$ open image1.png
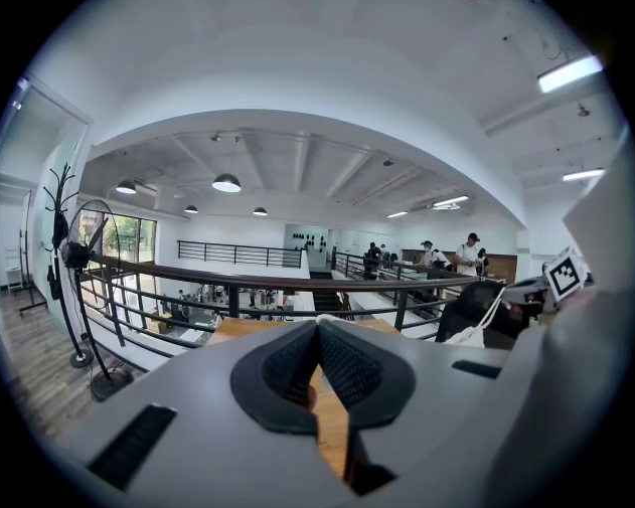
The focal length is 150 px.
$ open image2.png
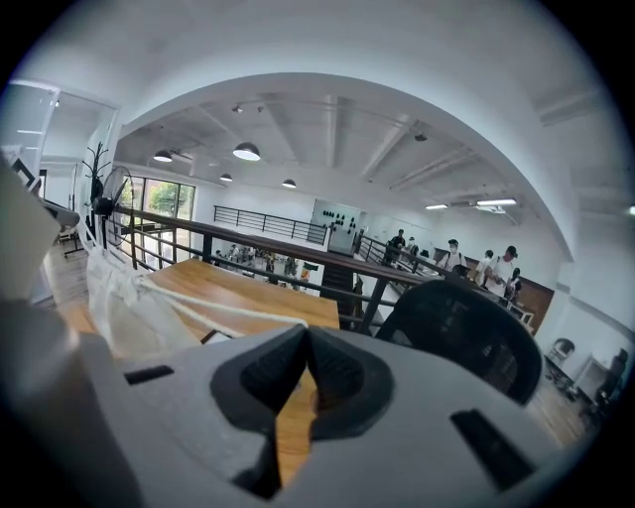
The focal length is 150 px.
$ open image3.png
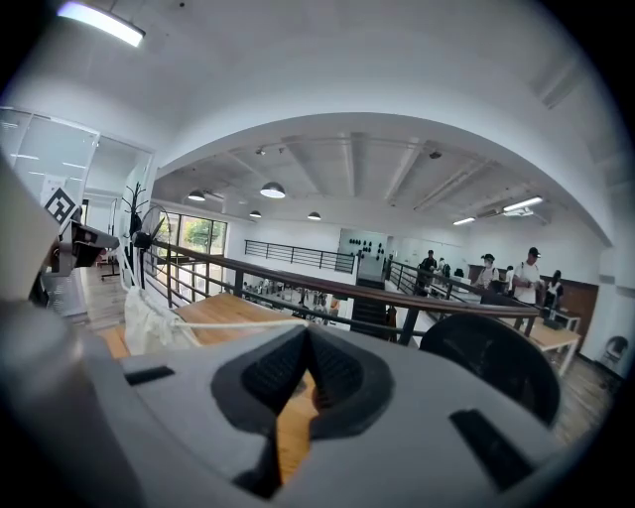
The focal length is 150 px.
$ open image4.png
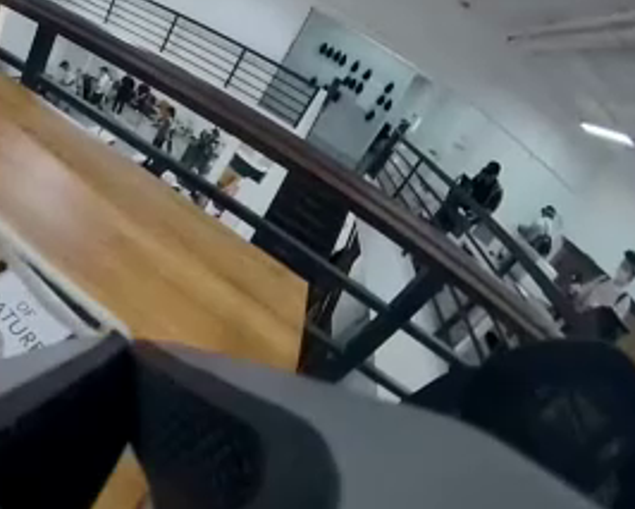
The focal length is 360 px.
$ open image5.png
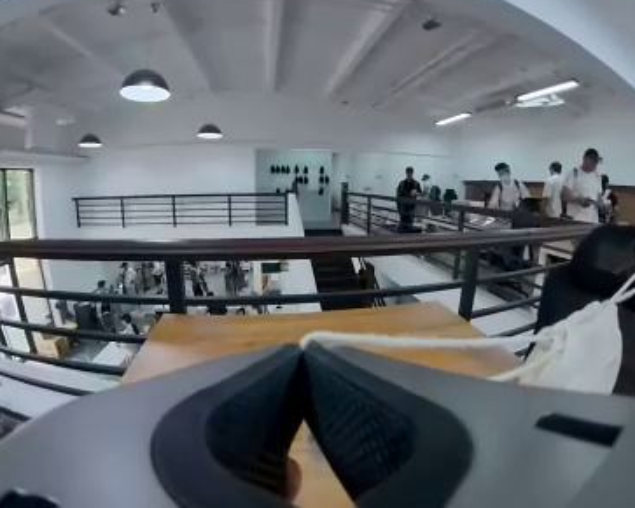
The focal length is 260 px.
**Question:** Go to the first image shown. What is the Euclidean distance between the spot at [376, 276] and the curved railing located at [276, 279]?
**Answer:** My estimate is 3.7 m.

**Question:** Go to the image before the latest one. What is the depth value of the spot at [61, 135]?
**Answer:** The depth is 0.6 m.

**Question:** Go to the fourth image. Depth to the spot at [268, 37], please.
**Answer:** Depth: 5.8 m.

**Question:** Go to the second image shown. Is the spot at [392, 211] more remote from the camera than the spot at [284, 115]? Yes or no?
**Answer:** yes

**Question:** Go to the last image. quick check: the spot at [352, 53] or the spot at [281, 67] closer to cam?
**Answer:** Closer: the spot at [352, 53]

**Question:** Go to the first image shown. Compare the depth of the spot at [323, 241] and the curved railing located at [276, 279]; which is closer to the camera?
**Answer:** Pretty sure it's the curved railing located at [276, 279].

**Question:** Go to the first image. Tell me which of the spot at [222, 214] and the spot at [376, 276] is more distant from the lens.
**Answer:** It's the spot at [222, 214].

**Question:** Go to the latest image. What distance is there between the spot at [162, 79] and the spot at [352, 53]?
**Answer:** roughly 3.4 m

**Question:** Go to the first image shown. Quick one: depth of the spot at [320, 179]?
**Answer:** It's about 5.2 m away.

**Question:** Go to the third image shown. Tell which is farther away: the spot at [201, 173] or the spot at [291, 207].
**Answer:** Probably the spot at [291, 207].

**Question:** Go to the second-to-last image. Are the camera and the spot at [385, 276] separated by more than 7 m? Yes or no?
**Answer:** no

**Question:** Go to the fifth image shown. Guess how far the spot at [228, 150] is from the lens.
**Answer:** Depth: 6.0 m.

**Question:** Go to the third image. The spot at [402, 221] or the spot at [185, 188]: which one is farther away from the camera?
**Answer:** The spot at [402, 221] is more distant.

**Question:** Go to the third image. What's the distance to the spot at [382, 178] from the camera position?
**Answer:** That's 4.3 m.

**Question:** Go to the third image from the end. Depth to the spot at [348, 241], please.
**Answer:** Its depth is about 6.6 m.

